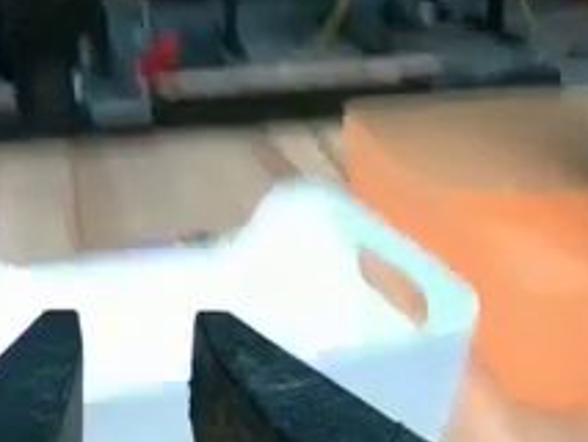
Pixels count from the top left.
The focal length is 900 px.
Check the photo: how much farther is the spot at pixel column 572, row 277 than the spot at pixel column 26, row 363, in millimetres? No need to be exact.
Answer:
approximately 446 millimetres
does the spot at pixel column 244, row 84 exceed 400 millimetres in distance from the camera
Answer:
yes
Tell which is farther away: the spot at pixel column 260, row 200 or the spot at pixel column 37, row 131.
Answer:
the spot at pixel column 37, row 131
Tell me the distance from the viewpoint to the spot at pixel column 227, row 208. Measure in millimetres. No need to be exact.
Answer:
approximately 607 millimetres
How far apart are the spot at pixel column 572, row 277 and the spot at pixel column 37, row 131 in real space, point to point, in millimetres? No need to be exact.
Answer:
approximately 418 millimetres
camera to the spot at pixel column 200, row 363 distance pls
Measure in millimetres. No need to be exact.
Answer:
approximately 102 millimetres
